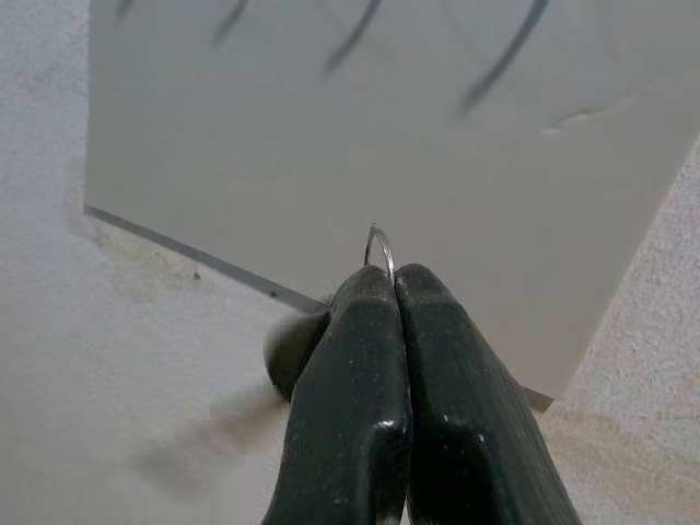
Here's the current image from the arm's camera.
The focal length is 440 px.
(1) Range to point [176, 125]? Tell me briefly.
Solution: In camera coordinates, point [176, 125] has a depth of 8.5 in.
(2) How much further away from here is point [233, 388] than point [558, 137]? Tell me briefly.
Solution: From the viewpoint, point [233, 388] is farther than point [558, 137] by approximately 3.6 in.
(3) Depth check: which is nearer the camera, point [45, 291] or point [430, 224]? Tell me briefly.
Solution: Comparing how far point [45, 291] and point [430, 224] are from the camera, the nearer is point [430, 224].
